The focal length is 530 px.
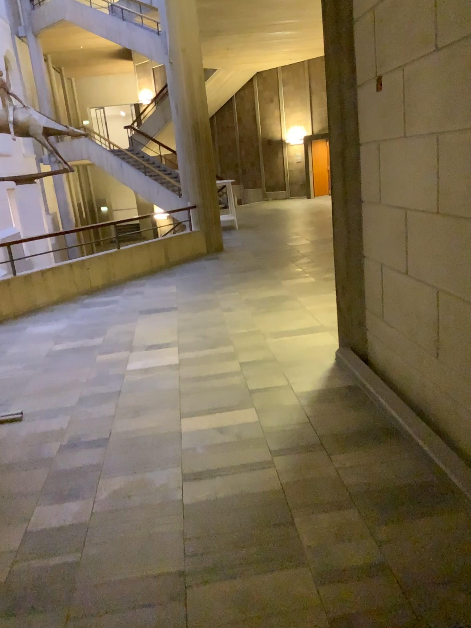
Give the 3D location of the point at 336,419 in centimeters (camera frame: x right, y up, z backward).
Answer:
(62, -65, -329)

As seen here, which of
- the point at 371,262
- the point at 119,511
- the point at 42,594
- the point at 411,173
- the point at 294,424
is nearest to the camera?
the point at 42,594

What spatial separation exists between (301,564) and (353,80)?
305 cm

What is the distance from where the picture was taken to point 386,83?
10.2ft

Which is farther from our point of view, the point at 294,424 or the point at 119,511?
the point at 294,424

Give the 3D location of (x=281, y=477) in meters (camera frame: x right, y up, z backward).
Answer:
(0.24, -0.84, -2.74)

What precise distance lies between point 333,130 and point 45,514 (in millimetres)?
3087

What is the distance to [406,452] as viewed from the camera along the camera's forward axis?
2.86 m

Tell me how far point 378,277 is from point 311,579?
7.13 ft

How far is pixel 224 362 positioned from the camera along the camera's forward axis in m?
4.42

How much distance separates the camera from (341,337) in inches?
172

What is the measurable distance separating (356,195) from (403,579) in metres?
2.65

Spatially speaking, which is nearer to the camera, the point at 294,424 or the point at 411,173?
the point at 411,173

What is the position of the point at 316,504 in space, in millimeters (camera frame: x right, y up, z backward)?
(381, -895, -2504)

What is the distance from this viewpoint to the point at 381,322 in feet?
12.3

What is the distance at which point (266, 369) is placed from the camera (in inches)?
165

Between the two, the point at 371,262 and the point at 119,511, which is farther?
the point at 371,262

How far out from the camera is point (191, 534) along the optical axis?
7.85 ft

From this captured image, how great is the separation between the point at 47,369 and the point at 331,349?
2484 mm

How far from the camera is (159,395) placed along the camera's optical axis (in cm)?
391

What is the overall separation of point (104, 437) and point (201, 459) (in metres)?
0.73

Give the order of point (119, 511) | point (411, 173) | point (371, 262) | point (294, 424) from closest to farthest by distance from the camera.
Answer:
point (119, 511), point (411, 173), point (294, 424), point (371, 262)

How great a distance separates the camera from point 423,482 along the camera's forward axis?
259 centimetres
